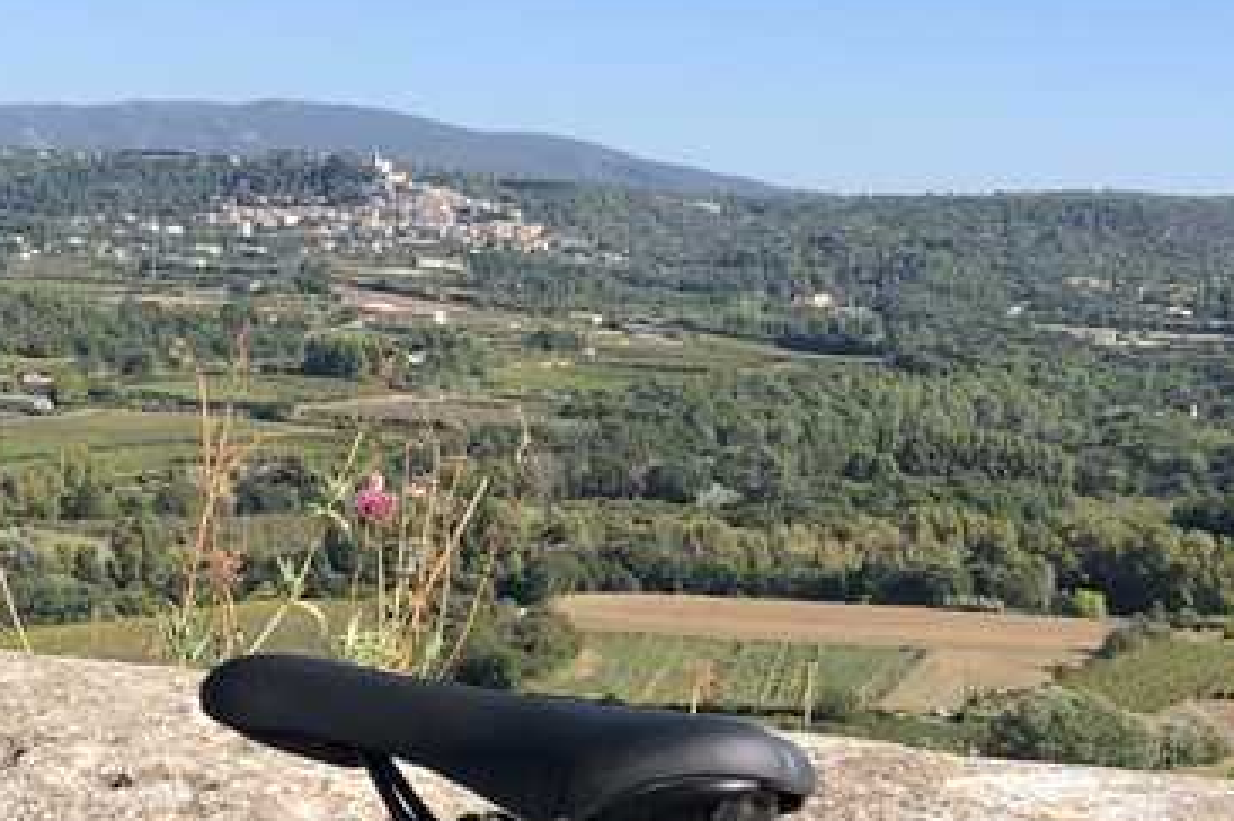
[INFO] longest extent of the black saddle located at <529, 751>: 0.230 m.
